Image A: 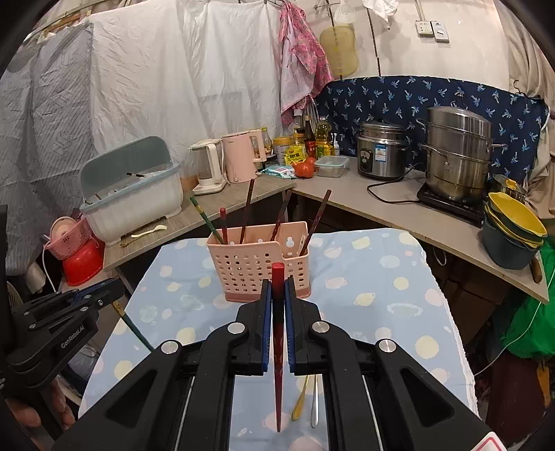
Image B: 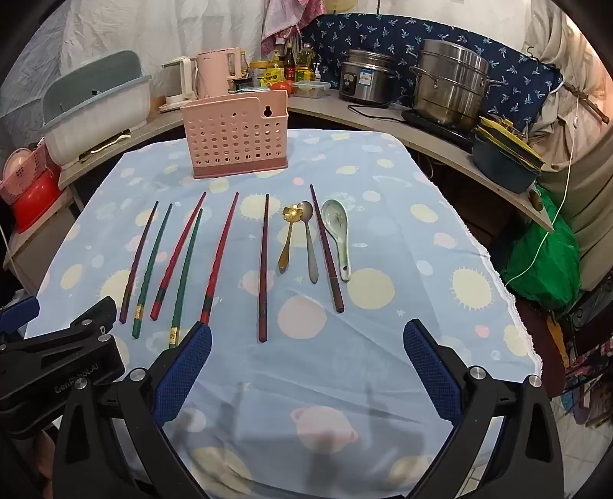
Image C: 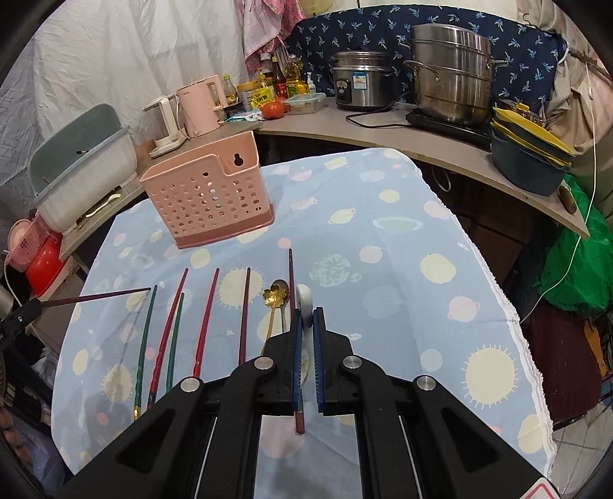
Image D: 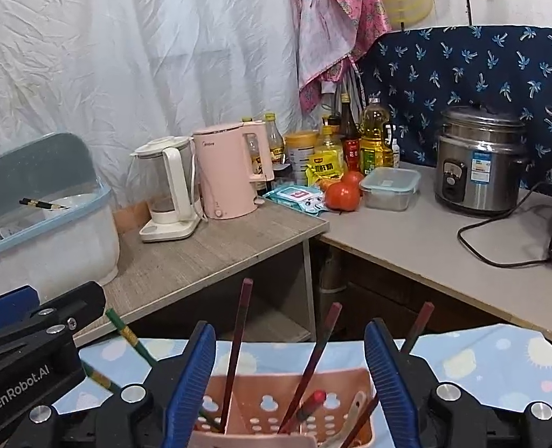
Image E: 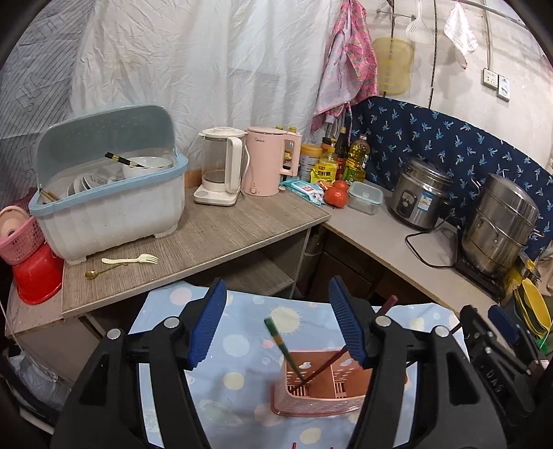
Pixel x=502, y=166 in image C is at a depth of 39.0 cm.
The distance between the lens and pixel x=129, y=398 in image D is 7.0 cm.
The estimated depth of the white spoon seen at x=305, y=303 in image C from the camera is 12.8 cm.
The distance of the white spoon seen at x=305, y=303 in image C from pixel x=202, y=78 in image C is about 120.5 cm.
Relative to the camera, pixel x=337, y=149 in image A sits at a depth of 121.8 cm.
